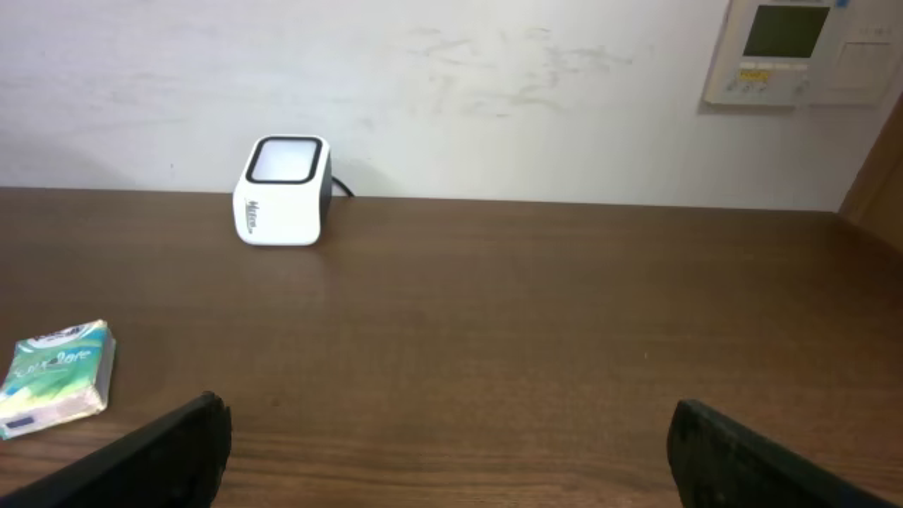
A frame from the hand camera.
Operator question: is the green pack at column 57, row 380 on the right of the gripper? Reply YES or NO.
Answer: NO
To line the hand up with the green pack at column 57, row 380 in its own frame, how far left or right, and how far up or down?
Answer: left: 24.8 centimeters / down: 12.1 centimeters
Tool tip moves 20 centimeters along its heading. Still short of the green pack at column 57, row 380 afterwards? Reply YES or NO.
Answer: NO
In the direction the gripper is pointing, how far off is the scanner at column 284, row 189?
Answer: 38.7 centimeters
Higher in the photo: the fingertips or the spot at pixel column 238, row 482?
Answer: the fingertips
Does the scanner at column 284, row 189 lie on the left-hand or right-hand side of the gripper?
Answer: left
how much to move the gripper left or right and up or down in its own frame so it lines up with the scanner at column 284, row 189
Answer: left: 17.3 centimeters / down: 6.7 centimeters
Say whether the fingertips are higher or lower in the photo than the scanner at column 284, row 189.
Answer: lower
